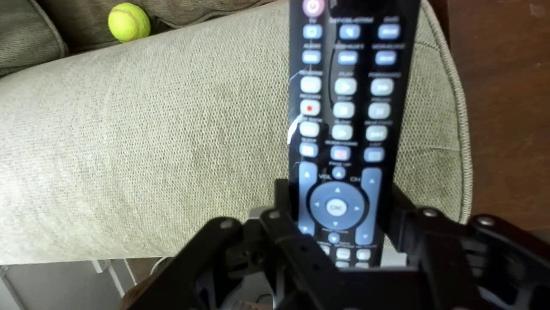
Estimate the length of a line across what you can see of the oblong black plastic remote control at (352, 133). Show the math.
Real size ≈ 4.7 cm
Opposite edges: (289, 132), (399, 134)
Size in the image = √((399 − 289)² + (134 − 132)²) = 110 px
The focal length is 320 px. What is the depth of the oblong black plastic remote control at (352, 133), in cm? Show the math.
Distance = focal length × real size ÷ size in the image = 320 × 4.7 ÷ 110 = 13.7 cm
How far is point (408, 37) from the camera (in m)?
0.119
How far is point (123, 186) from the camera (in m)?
0.338
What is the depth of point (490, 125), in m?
0.381
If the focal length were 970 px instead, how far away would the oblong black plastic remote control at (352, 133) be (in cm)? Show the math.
Distance = focal length × real size ÷ size in the image = 970 × 4.7 ÷ 110 = 41.4 cm
